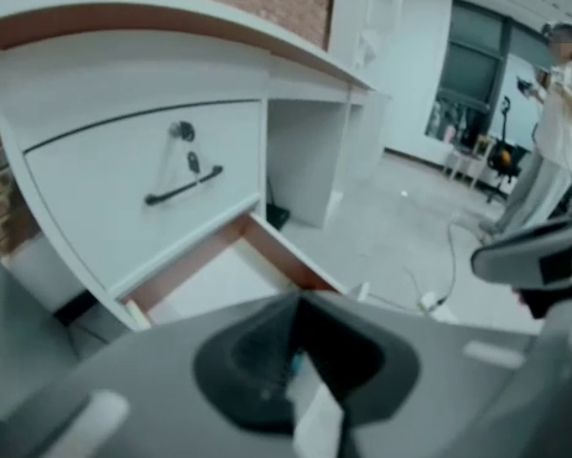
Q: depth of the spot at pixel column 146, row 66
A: 11.1 cm or so.
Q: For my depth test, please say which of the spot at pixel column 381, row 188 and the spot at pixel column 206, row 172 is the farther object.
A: The spot at pixel column 381, row 188 lies farther out.
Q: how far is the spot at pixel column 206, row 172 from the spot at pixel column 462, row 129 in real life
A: My estimate is 316.8 cm.
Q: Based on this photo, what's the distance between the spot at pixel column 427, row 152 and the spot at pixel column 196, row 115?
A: roughly 295.8 cm
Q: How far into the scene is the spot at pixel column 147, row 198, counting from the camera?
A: Maybe 18.1 cm.
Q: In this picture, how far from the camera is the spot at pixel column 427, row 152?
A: That's 206.4 cm.
